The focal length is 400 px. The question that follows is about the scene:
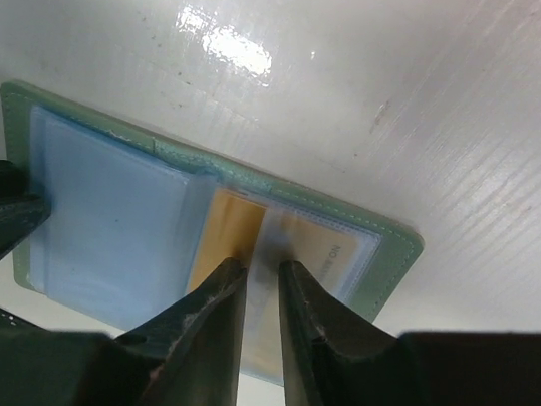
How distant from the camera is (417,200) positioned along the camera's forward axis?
0.133 meters

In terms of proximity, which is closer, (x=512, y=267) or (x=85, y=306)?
(x=512, y=267)

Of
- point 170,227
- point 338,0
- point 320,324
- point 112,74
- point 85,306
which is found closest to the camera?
point 320,324

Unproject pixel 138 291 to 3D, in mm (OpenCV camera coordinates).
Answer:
(-59, 40, 174)

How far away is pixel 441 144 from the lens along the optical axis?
0.121 meters

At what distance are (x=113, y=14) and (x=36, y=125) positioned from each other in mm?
51

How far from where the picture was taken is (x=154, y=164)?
139 mm

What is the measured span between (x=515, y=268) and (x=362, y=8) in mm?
105

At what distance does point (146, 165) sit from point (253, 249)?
0.051m

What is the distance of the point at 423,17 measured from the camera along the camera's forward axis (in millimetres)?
104

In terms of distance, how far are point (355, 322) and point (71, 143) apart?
0.378 feet

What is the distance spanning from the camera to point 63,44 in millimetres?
124

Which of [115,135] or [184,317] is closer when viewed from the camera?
[184,317]

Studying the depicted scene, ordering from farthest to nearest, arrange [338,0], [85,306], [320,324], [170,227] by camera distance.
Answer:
[85,306] → [170,227] → [338,0] → [320,324]

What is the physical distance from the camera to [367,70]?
0.372 ft

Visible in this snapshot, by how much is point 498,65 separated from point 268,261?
0.325 feet

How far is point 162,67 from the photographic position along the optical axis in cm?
12.3

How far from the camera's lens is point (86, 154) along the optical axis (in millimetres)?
140

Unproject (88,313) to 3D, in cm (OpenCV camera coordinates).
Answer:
(-9.0, 5.5, 19.1)

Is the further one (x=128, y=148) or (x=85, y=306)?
(x=85, y=306)

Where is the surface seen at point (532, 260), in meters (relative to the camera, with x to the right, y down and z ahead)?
(0.094, 0.021, 0.137)

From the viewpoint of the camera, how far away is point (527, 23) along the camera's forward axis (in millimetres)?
101
